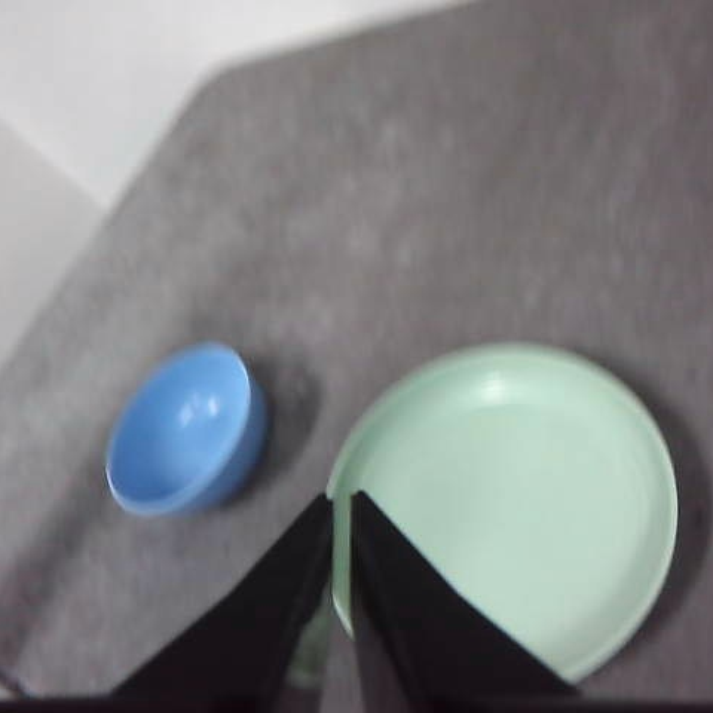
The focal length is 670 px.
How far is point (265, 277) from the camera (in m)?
0.63
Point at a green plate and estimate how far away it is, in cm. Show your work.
Position in the image: (513, 459)
Endpoints: (336, 464), (674, 539)
Apparent size = sqrt((674 - 336)^2 + (539 - 464)^2) = 346 px
True size: about 19.2 cm
Distance = focal length * true size / apparent size = 670 * 19.2 / 346 = 37.2 cm
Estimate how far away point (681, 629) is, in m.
0.31
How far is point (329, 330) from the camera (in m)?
0.54
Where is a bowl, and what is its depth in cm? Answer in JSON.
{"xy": [186, 441], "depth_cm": 55.0}
